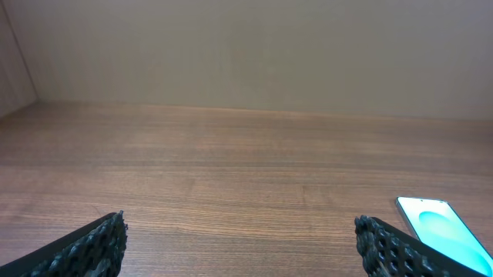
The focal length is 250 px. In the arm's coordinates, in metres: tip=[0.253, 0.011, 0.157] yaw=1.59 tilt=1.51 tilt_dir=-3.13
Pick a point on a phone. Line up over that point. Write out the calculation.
Phone: at (437, 226)
Where the gripper would land: below the image
Offset right in the image ≈ 0.249 m
Offset up in the image ≈ 0.152 m
Image right, in the arm's axes = (cos(yaw), sin(yaw)) = (cos(1.59), sin(1.59)) = (-0.019, 1.000)
Image up, in the arm's axes = (-sin(yaw), cos(yaw)) = (-1.000, -0.019)
Move = offset right · image right + offset up · image up = 0.249 · (-0.019, 1.000) + 0.152 · (-1.000, -0.019) = (-0.157, 0.246) m
New position = tip + move = (0.253, 0.011) + (-0.157, 0.246) = (0.096, 0.257) m
Distance to move = √((-0.157)² + 0.246²) = 0.292 m
Lined up to begin with (within 0.02 m)? 0.292 ≥ 0.02, so no
